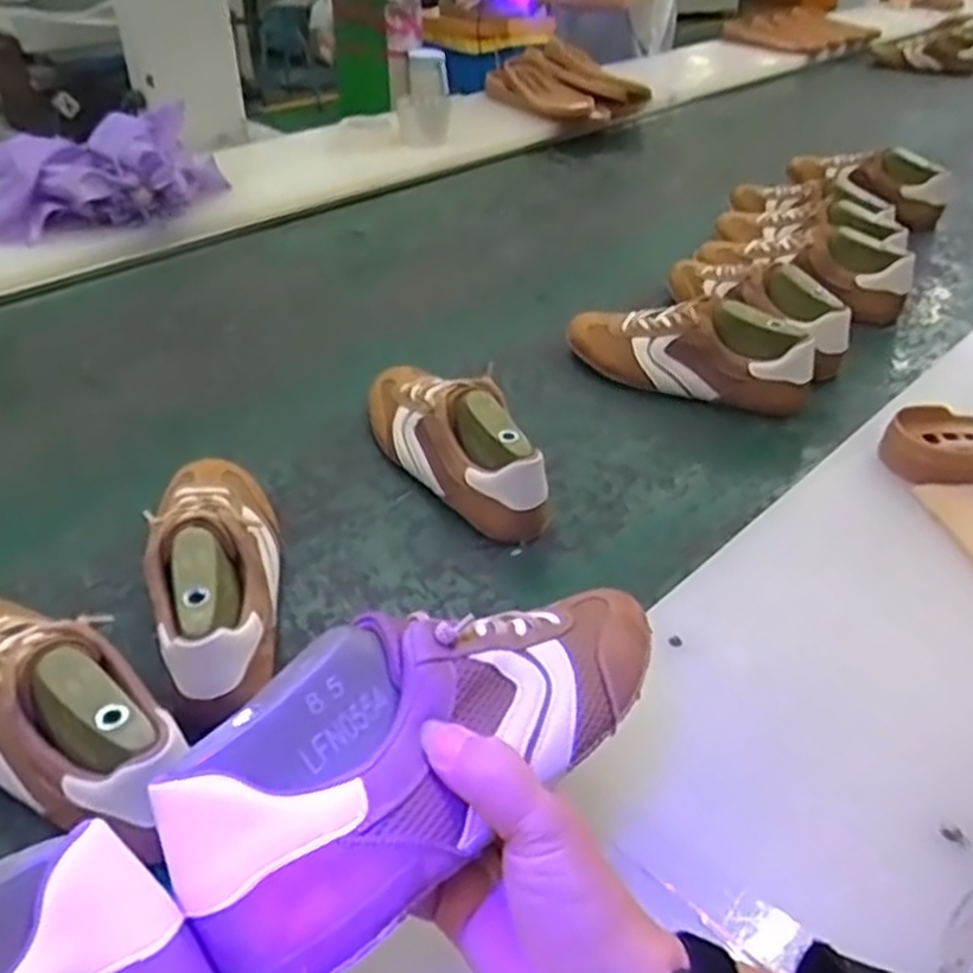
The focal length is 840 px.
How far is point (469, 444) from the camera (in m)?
0.719
